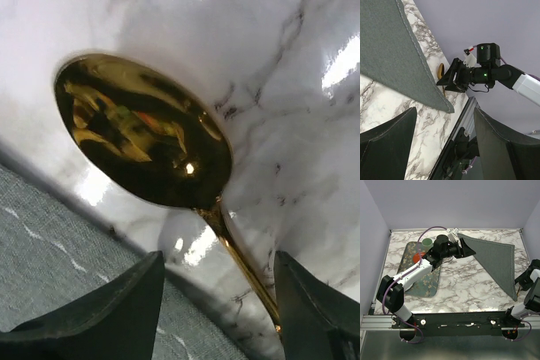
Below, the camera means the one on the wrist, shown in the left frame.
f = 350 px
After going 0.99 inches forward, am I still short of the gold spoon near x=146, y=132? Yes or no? no
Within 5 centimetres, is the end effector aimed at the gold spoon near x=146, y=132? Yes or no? no
